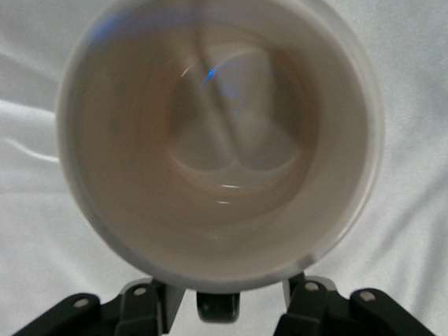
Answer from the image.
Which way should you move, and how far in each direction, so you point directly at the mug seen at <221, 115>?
left by 0.006 meters, then up by 0.077 meters
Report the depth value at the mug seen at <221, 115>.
0.164 meters
